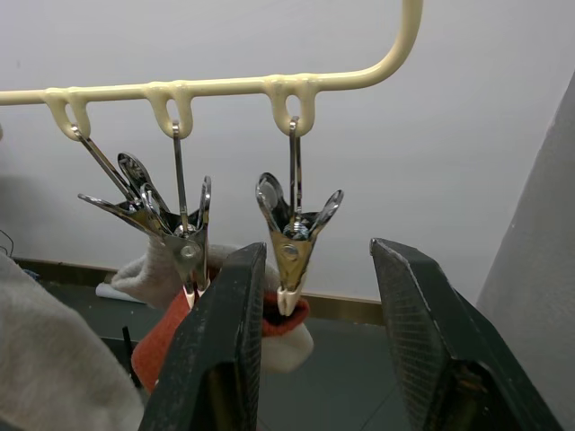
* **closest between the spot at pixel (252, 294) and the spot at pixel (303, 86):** spot at pixel (252, 294)
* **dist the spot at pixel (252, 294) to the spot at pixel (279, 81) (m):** 0.092
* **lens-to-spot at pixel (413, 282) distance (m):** 0.074
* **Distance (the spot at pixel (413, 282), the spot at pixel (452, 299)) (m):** 0.008
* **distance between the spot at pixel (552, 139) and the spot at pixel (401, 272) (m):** 0.814
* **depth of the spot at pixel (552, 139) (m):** 0.699
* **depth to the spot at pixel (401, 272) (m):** 0.083
